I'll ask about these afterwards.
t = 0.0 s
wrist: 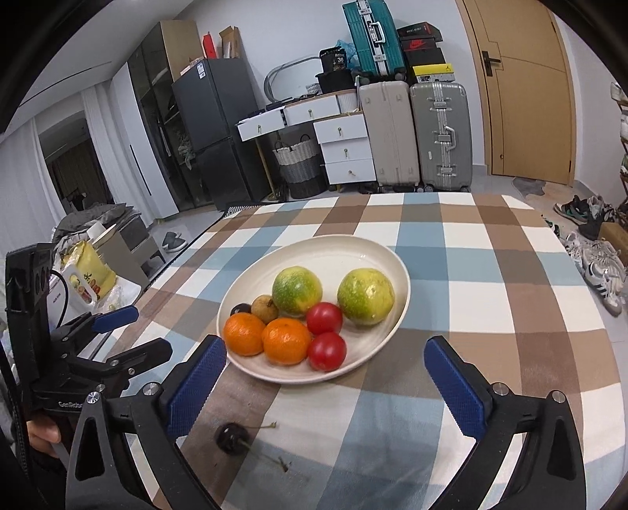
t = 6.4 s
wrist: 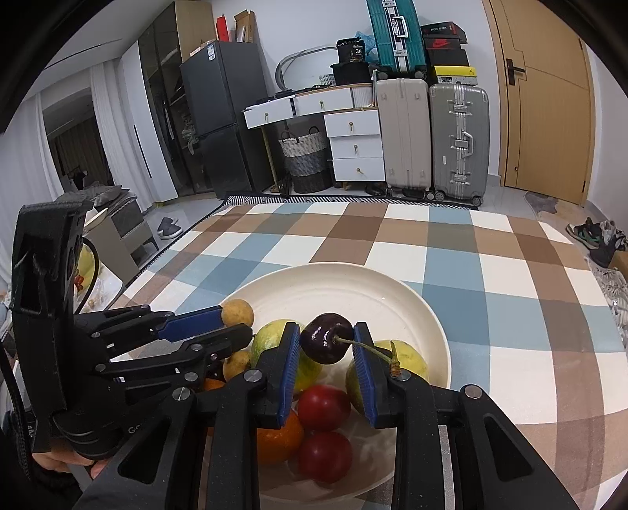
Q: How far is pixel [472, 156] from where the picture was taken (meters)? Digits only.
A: 1.14
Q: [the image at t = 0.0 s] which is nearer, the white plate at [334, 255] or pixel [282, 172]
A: white plate at [334, 255]
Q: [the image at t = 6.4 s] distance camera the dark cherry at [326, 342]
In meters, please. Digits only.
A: 0.11
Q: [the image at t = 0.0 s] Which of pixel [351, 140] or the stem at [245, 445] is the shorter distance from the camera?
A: stem at [245, 445]
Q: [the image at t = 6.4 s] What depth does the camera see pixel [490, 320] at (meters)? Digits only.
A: 0.18
